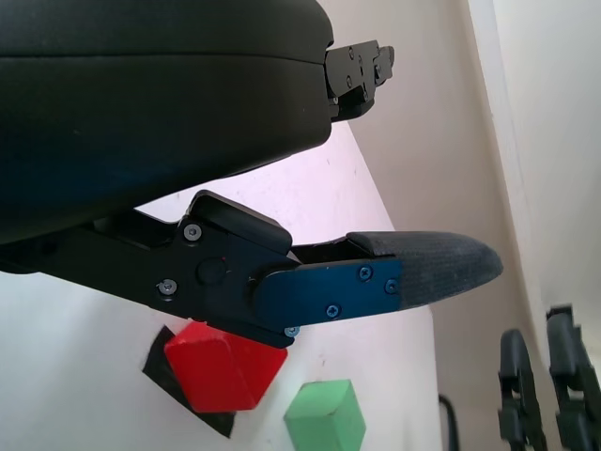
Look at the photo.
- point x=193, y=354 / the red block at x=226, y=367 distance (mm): 16
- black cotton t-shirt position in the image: not visible
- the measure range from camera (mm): measure not visible
